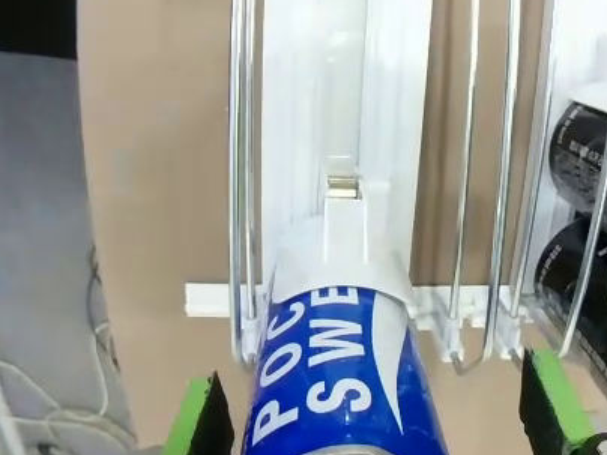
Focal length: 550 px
### If you stretched a string from the spot at pixel (266, 36) straight to the white railed dispenser at (365, 108), how long would it be?
[1] 4.8 cm
[2] 9.4 cm
1

### distance from camera to the blue can at (334, 400)?
[1] 11.6 cm
[2] 24.7 cm
1

### What distance is the spot at pixel (579, 47) from the camera at?
[1] 12.3 cm
[2] 7.6 cm
[3] 19.8 cm
3

### Quick one: depth of the white railed dispenser at (365, 108)?
[1] 9.7 cm
[2] 21.2 cm
2

### So is the spot at pixel (266, 36) further from the camera than 40 cm, would you say?
[1] No
[2] Yes
1

### Nearer to camera: the spot at pixel (283, 308), or the spot at pixel (501, 201)?
[1] the spot at pixel (501, 201)
[2] the spot at pixel (283, 308)
2

